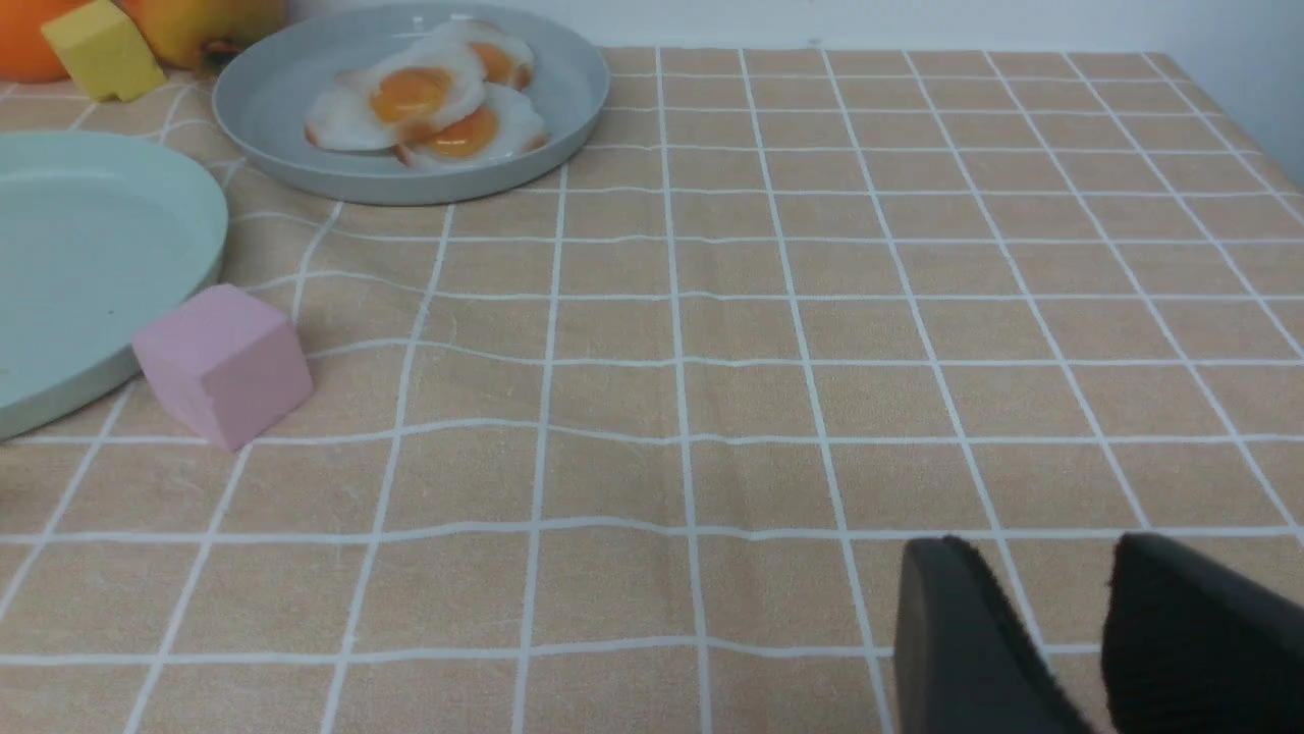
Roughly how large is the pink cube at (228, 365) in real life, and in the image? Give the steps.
True span ~ 5.1 cm
Edge pixels: (186, 302), (269, 427)
Span in the image = sqrt((269 - 186)**2 + (427 - 302)**2) = 150 px
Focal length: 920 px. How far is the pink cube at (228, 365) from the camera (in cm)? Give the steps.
Depth = focal length * true span / span in the image = 920 * 5.1 / 150 = 31.3 cm
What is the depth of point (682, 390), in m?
0.352
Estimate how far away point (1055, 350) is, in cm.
38.0
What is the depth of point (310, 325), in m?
0.363
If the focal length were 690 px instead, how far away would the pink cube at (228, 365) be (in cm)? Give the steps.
Depth = focal length * true span / span in the image = 690 * 5.1 / 150 = 23.5 cm
